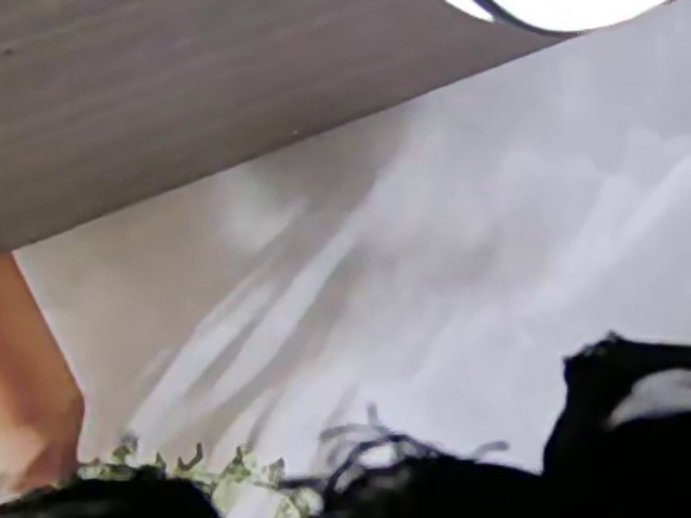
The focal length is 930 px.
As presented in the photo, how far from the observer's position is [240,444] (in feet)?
1.58

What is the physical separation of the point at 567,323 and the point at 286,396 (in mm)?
169

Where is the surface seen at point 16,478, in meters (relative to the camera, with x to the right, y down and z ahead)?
(-0.151, 0.104, 0.458)

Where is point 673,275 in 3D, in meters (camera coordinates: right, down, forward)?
(0.203, 0.010, 0.549)

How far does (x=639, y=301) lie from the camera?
1.786ft

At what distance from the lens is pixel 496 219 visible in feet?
1.73

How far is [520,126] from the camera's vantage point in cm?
53.4

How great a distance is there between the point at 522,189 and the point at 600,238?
58mm

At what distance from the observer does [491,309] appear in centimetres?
52.1

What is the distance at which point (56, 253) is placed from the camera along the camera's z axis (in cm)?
46.6

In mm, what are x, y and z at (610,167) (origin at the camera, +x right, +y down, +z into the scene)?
(161, -55, 547)

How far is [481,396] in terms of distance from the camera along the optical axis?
1.681 feet

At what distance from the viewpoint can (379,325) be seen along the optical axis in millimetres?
506

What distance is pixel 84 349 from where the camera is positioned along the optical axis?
1.544 ft
